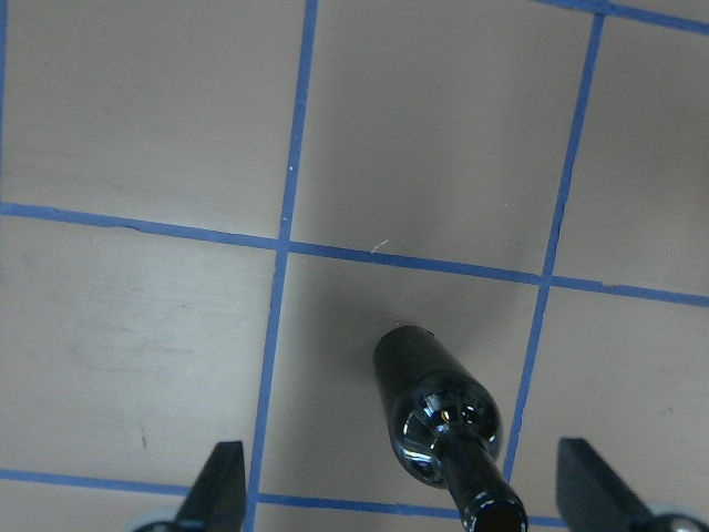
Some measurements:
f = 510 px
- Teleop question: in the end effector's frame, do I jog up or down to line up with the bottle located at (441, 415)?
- Down.
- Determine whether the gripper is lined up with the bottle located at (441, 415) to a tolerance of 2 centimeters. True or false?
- False.
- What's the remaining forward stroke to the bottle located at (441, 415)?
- Around 14 centimeters.
